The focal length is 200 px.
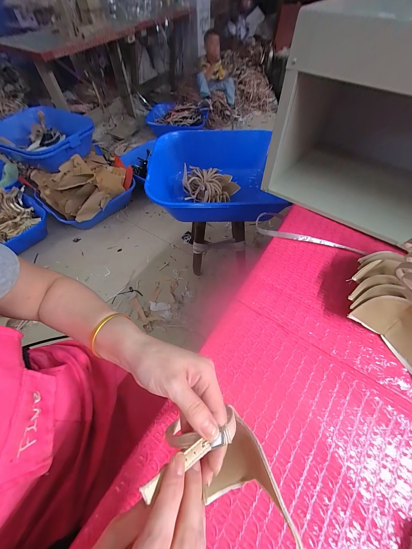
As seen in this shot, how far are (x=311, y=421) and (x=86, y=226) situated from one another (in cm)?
173.1

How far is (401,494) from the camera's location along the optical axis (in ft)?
0.730

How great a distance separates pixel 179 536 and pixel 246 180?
46.65 inches

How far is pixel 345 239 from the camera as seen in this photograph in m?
0.409

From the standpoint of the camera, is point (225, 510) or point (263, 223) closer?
point (225, 510)

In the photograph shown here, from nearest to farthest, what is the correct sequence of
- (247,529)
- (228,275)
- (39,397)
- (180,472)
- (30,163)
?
(180,472) < (247,529) < (39,397) < (228,275) < (30,163)

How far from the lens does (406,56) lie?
0.236m

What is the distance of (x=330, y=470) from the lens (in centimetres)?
23.0

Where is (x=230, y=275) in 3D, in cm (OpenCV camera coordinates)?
(15.0, 0.6, 124.7)

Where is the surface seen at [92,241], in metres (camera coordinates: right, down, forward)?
(-0.827, -0.237, 1.474)

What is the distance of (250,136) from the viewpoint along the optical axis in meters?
0.979

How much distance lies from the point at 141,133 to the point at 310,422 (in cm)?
294.9

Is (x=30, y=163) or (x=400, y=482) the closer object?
(x=400, y=482)

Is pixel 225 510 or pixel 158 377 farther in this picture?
pixel 225 510

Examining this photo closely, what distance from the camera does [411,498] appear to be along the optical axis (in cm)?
22.1

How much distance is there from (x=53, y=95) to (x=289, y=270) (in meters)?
2.632

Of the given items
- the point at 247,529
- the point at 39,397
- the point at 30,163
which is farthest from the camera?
the point at 30,163

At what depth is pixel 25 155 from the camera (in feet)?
4.479

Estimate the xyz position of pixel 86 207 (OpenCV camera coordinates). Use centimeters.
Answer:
(-75.1, -42.0, 127.8)

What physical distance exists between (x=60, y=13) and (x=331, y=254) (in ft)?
9.101

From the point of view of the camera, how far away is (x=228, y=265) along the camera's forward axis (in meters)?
1.264

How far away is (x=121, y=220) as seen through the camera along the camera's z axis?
1.583 meters

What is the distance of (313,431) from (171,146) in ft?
4.026
